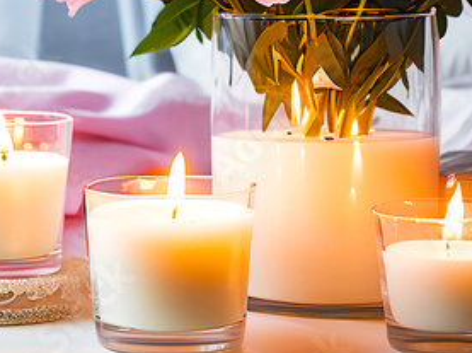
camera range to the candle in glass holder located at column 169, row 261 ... 30.3 in.
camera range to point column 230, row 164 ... 34.3 in.
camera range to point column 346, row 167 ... 33.3 in.
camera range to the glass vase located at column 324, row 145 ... 33.3 in.
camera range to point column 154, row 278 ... 30.2 in.
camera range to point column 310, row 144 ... 33.4 in.
